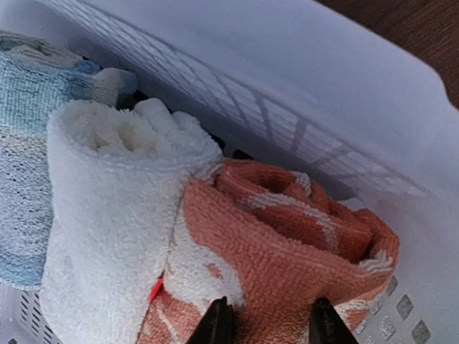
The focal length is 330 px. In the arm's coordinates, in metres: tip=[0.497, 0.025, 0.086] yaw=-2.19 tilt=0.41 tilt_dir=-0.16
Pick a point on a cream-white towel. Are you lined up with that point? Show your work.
Cream-white towel: pixel (121, 166)
Where the gripper would land: (270, 313)
Offset right in the picture ≈ -0.044 m
Offset up in the picture ≈ 0.047 m
Picture right, in the arm's axes = (cos(yaw), sin(yaw)) = (cos(-2.19), sin(-2.19)) = (-0.580, -0.814)
Picture up, in the arm's axes = (-sin(yaw), cos(yaw)) = (0.814, -0.580)
Move = offset right × picture right + offset up × picture up = -0.044 × (-0.580, -0.814) + 0.047 × (0.814, -0.580) = (0.064, 0.009) m
Target = tip + move = (0.497, 0.025) + (0.064, 0.009) = (0.561, 0.034) m
Length of the move = √(0.064² + 0.009²) = 0.065 m
Lined up (within 0.02 m)? 0.065 ≥ 0.02, so no
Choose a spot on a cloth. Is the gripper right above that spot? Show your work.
Cloth: pixel (261, 238)
Where the gripper would land: (270, 313)
Offset right in the picture ≈ -0.001 m
Offset up in the picture ≈ 0.029 m
Picture right, in the arm's axes = (cos(yaw), sin(yaw)) = (cos(-2.19), sin(-2.19)) = (-0.580, -0.814)
Picture up, in the arm's axes = (-sin(yaw), cos(yaw)) = (0.814, -0.580)
Move = offset right × picture right + offset up × picture up = -0.001 × (-0.580, -0.814) + 0.029 × (0.814, -0.580) = (0.024, -0.016) m
Target = tip + move = (0.497, 0.025) + (0.024, -0.016) = (0.521, 0.009) m
Length of the move = √(0.024² + (-0.016)²) = 0.029 m
Lined up (within 0.02 m)? 0.029 ≥ 0.02, so no
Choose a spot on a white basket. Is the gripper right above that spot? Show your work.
White basket: pixel (297, 86)
Where the gripper would land: (270, 313)
Offset right in the picture ≈ 0.012 m
Offset up in the picture ≈ 0.065 m
Picture right, in the arm's axes = (cos(yaw), sin(yaw)) = (cos(-2.19), sin(-2.19)) = (-0.580, -0.814)
Picture up, in the arm's axes = (-sin(yaw), cos(yaw)) = (0.814, -0.580)
Move = offset right × picture right + offset up × picture up = 0.012 × (-0.580, -0.814) + 0.065 × (0.814, -0.580) = (0.046, -0.047) m
Target = tip + move = (0.497, 0.025) + (0.046, -0.047) = (0.543, -0.022) m
Length of the move = √(0.046² + (-0.047)²) = 0.066 m
Lined up (within 0.02 m)? 0.066 ≥ 0.02, so no
